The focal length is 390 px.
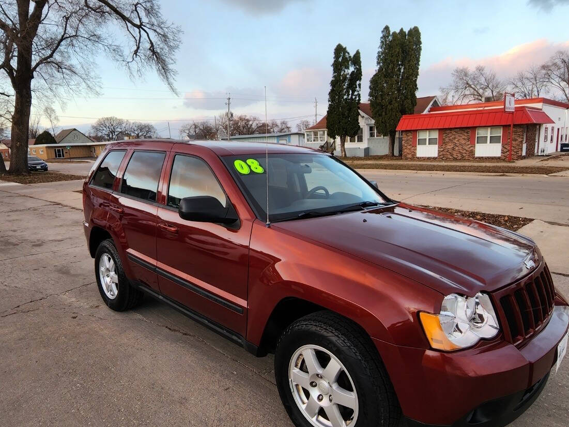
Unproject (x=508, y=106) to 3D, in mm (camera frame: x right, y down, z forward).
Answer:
(14564, -6960, 25184)

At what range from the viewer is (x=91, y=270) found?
5.60 m

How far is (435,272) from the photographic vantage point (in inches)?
76.2

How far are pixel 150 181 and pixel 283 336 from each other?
2008 millimetres

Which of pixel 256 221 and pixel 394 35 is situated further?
pixel 394 35

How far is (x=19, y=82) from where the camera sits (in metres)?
22.8

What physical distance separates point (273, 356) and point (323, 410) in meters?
1.15

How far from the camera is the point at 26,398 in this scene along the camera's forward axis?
2736mm

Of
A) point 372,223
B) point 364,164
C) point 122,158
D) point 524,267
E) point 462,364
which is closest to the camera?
point 462,364

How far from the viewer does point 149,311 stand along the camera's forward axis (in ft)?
13.5

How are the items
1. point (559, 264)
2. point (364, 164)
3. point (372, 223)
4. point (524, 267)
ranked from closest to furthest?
point (524, 267), point (372, 223), point (559, 264), point (364, 164)

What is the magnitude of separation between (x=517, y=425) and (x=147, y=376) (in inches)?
99.2

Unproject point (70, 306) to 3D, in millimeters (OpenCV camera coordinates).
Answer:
(-2314, 1010, 4307)

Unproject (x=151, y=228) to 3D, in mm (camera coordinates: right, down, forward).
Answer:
(-1123, 129, 3353)

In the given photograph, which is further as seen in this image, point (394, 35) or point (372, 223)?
point (394, 35)

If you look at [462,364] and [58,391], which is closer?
[462,364]

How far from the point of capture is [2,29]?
19634 mm

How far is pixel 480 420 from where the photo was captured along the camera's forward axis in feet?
5.88

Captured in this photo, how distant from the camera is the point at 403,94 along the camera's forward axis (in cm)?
3258

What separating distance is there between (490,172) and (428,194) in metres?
9.19

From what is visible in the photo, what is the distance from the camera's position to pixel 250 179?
2.88 meters

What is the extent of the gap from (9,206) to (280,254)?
518 inches

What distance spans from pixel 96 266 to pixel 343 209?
9.66 feet
